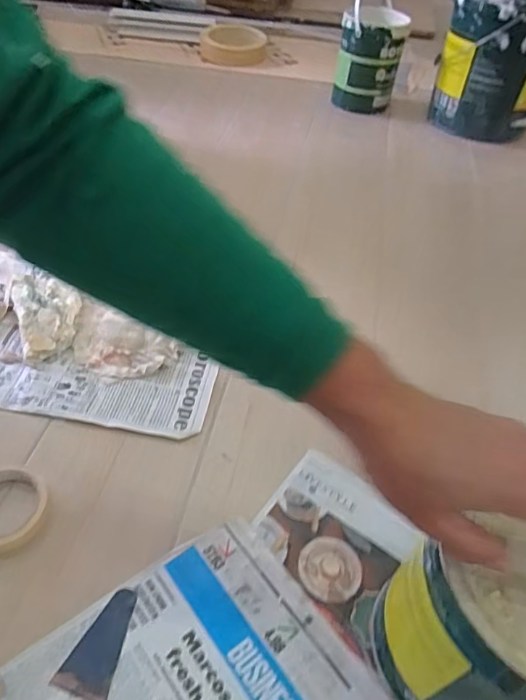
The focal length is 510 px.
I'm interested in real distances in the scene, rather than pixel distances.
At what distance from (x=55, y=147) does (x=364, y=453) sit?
0.769 feet

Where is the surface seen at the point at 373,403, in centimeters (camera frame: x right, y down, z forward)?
(6.3, 3.1, 29.7)

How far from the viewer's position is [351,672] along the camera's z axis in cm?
47.2

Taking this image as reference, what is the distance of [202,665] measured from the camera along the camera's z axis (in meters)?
0.459

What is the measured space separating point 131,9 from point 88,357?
163.5 cm

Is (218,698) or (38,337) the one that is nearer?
(218,698)

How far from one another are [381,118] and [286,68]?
402 mm

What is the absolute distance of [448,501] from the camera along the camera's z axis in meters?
0.291

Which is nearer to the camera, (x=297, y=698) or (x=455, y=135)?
(x=297, y=698)

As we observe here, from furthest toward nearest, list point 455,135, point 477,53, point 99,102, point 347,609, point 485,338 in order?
point 485,338
point 455,135
point 477,53
point 347,609
point 99,102

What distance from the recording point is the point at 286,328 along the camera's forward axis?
0.294m

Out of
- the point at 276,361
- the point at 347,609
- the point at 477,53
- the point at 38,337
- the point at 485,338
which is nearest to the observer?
the point at 276,361

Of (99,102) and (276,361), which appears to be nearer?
(99,102)

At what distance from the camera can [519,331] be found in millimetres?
1498

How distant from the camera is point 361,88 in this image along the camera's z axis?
4.519 ft

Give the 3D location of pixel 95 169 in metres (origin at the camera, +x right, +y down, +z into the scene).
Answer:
(-0.083, -0.089, 0.249)

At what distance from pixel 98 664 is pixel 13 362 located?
412mm

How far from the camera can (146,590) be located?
0.503 meters

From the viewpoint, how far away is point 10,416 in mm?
635

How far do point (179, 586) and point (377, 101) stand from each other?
4.378 feet

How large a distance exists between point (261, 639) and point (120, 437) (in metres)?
0.285

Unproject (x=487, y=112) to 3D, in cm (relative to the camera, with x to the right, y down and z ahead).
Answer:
(55.2, -58.8, 130.8)

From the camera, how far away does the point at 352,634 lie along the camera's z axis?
0.498 meters
